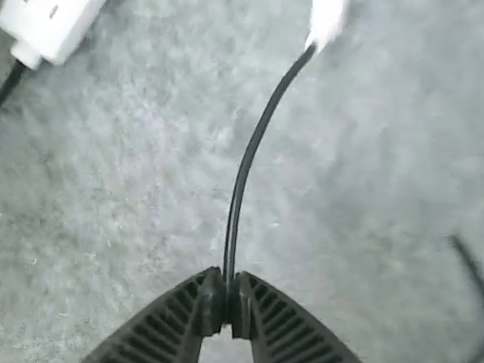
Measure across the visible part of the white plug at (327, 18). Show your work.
Actual span ~ 2.0 cm
Opposite edges: (309, 15), (345, 21)
Span in the image = sqrt((345 - 309)**2 + (21 - 15)**2) = 36 px
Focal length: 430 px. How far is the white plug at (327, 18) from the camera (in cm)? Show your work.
Distance from the camera = focal length * actual span / span in the image = 430 * 2.0 / 36 = 23.9 cm
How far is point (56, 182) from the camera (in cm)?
21.9
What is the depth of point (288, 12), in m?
0.23
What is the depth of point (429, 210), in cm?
24.9
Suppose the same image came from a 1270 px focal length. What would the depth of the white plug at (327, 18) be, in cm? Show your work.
Distance from the camera = focal length * actual span / span in the image = 1270 * 2.0 / 36 = 70.6 cm
